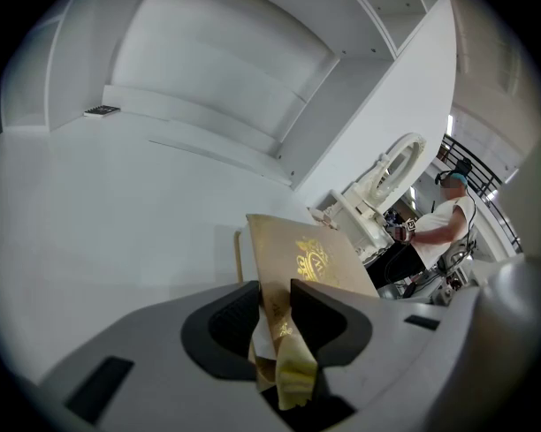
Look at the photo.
| the cover located at 316,258 depth value (metres) | 0.153 |
| viewer distance to point 330,263 (metres) | 0.153 |
| further back: point 255,269 or point 379,214 | point 379,214 |
| point 316,198 range from camera (metres) | 0.884 |
| point 183,125 depth (from camera) (metres) | 0.314 |
| point 228,161 vs point 251,137 closest | point 228,161 |
| the cover located at 316,258 to point 228,161 dist (metres) | 0.292 |
